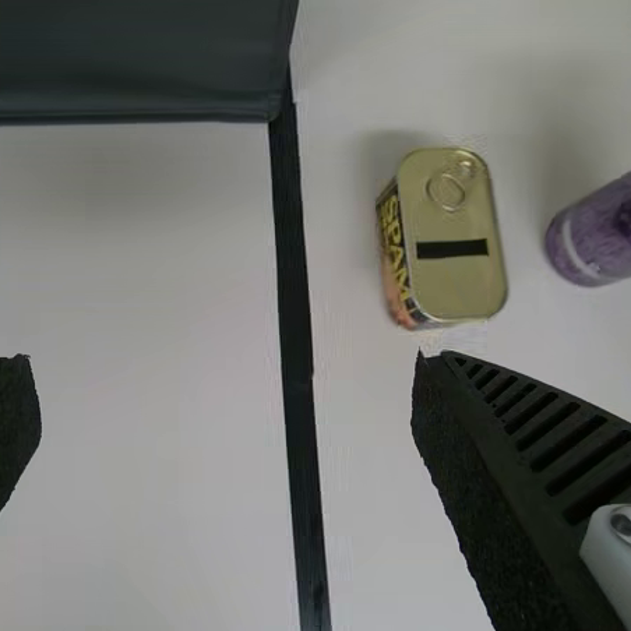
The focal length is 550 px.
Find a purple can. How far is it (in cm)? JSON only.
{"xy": [627, 225], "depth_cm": 29.4}
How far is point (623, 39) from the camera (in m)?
0.394
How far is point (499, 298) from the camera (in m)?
0.306
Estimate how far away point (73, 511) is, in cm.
30.8
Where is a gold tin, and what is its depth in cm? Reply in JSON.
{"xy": [462, 251], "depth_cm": 30.8}
